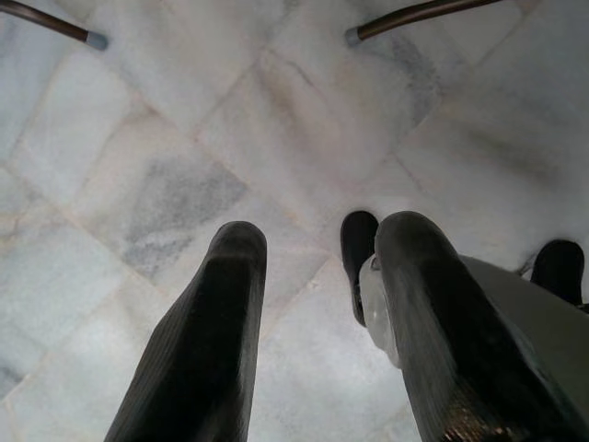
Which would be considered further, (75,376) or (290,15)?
(75,376)

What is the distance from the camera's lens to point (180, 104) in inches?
25.68

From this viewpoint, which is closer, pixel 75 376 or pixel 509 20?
pixel 509 20

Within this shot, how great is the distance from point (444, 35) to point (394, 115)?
0.152 metres

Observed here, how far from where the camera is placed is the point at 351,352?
0.652 meters

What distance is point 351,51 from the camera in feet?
2.051

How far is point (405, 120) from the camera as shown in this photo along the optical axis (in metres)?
0.625

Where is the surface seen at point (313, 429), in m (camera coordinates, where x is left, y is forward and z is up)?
(-0.027, 0.666, -0.373)

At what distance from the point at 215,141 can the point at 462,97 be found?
0.420 metres

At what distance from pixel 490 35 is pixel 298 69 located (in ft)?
1.041

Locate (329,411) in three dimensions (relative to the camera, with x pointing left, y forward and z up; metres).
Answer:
(-0.055, 0.662, -0.338)

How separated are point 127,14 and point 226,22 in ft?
0.583

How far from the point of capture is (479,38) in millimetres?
608

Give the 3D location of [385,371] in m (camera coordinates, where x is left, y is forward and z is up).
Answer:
(-0.151, 0.649, -0.262)

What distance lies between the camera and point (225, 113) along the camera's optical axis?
647 millimetres

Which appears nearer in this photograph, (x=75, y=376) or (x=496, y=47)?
(x=496, y=47)

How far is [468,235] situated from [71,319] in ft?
2.397

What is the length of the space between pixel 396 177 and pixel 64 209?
0.596 meters

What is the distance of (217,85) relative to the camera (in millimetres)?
646

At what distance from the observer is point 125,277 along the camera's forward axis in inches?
26.82

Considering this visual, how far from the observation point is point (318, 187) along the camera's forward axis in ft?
2.104
